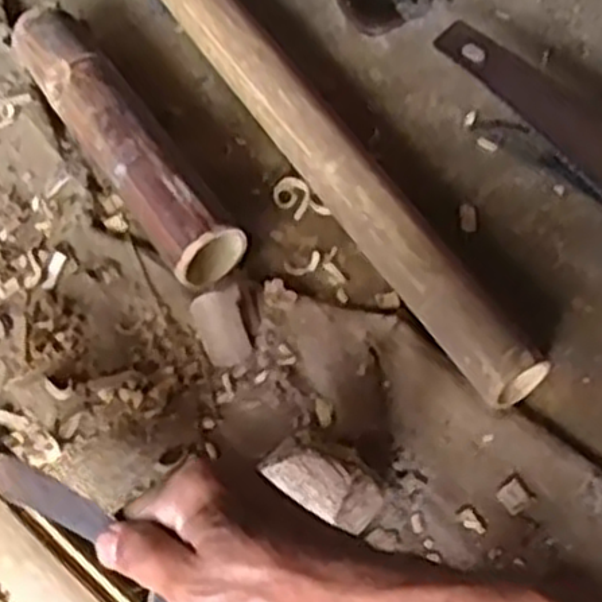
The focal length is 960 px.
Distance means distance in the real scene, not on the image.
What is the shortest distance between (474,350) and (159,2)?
0.414 metres

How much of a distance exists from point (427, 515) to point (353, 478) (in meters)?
0.073

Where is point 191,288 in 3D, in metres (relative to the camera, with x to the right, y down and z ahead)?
(-0.077, -0.008, 0.674)

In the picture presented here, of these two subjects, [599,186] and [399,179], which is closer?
[599,186]

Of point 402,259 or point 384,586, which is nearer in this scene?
point 384,586

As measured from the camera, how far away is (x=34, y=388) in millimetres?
654

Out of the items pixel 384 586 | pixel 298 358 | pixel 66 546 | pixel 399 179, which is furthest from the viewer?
pixel 399 179

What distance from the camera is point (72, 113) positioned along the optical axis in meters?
0.713

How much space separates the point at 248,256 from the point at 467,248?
16.4cm

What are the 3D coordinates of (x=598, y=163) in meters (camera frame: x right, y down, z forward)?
(0.209, -0.096, 0.681)

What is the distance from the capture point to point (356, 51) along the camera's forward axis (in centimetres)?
79.2

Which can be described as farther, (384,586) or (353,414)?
(353,414)

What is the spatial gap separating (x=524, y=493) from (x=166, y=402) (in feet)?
0.795

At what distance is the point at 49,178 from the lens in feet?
2.397

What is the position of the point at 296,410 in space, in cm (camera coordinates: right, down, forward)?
(-0.3, 7.3, 64.0)

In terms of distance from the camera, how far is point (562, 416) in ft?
2.113

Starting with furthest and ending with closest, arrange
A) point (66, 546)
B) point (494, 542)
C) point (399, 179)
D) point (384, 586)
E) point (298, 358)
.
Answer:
point (399, 179) → point (298, 358) → point (494, 542) → point (66, 546) → point (384, 586)

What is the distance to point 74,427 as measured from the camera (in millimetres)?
639

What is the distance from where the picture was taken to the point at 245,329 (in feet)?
2.178

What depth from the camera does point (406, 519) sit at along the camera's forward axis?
608mm

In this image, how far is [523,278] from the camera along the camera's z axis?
2.313ft

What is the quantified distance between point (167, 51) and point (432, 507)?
433 mm

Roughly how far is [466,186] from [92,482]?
13.92 inches
